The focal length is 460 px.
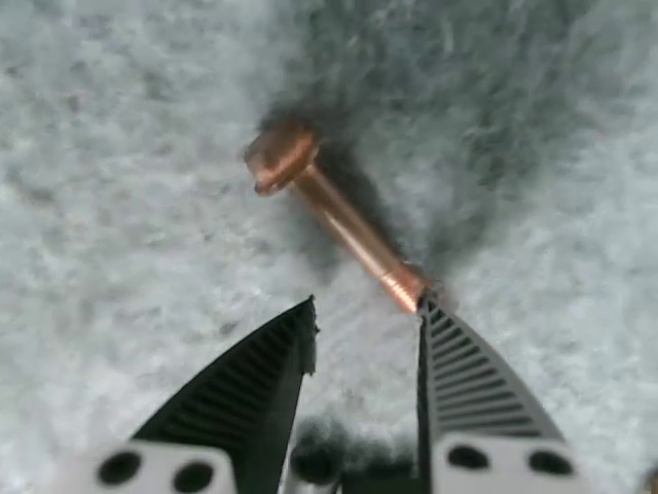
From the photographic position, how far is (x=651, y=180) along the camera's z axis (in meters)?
0.115

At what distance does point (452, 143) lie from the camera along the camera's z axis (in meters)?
0.111

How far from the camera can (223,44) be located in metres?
0.101

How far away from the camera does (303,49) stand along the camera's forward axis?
10.2 centimetres

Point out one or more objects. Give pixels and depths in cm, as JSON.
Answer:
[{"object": "grey table", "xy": [123, 206], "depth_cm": 11.6}, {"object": "copper bolt", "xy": [335, 216], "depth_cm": 11.3}]

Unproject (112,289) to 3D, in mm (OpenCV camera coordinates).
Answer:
(-59, 11, 125)

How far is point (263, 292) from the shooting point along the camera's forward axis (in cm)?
12.7

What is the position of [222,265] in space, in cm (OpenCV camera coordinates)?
(-2.8, 0.5, 12.3)

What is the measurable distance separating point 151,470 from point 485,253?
92 millimetres

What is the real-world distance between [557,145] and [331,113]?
0.055 m

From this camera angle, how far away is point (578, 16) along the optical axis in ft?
0.327

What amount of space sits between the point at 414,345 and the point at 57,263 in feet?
0.328

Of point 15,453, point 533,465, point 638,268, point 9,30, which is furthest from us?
point 15,453

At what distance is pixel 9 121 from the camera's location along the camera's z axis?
0.352 feet

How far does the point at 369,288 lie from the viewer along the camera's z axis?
127 mm

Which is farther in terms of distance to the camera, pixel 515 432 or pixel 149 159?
pixel 149 159

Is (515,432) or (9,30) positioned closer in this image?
(515,432)

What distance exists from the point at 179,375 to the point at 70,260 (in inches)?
1.74
